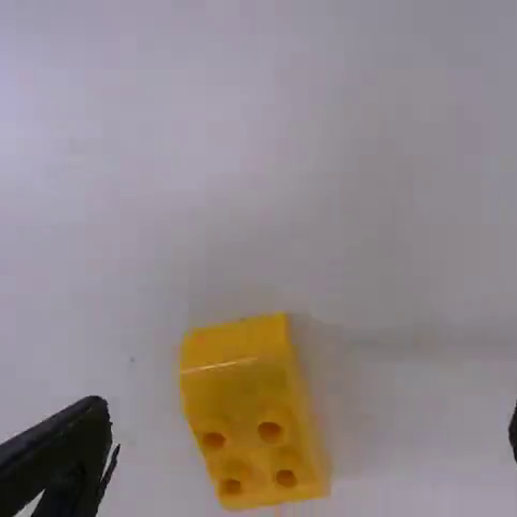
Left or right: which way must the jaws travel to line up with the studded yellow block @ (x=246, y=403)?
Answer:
Left, as far as I can tell.
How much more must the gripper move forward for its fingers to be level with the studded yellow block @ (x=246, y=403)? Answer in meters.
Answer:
The studded yellow block @ (x=246, y=403) is 0.011 meters ahead.
